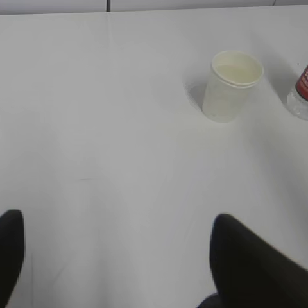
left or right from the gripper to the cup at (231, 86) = right
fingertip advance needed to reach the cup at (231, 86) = 32.5 centimetres
